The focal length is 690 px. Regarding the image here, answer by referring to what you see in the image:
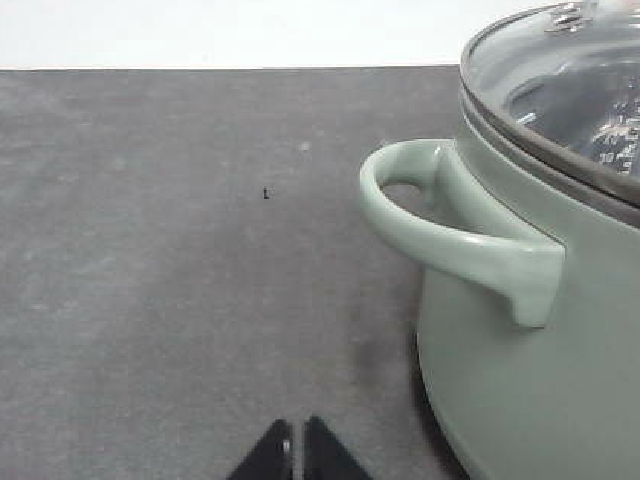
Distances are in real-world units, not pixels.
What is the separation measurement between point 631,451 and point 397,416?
132 millimetres

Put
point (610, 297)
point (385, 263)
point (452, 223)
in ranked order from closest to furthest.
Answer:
point (610, 297) → point (452, 223) → point (385, 263)

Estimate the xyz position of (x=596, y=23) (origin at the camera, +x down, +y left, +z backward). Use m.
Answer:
(-0.090, -0.116, -0.298)

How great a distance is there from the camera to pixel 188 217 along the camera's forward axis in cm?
45.0

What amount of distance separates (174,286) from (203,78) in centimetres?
37.8

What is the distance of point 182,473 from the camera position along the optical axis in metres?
0.27

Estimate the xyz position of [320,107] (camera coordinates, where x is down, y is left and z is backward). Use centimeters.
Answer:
(-11.9, 0.0, -63.2)

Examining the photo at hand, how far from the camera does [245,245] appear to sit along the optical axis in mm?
421

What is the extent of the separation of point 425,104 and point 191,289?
0.34 meters

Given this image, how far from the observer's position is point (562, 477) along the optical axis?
0.20 meters

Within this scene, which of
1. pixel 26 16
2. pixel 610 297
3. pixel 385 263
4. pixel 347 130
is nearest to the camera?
pixel 610 297

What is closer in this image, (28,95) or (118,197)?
(118,197)

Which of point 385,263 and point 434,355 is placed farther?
point 385,263

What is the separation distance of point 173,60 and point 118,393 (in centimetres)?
48.9

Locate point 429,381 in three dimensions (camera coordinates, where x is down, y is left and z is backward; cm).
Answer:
(5.3, -4.2, -26.1)

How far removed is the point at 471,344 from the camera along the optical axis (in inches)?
8.62

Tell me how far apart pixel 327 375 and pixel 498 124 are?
16.1 cm

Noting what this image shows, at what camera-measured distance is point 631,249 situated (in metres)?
0.16

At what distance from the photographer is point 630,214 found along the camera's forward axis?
15.7 centimetres

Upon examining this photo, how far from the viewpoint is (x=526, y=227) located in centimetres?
18.0

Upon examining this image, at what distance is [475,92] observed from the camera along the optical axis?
8.48 inches

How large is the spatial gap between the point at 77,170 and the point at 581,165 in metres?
0.42

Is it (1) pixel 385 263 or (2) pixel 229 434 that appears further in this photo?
(1) pixel 385 263
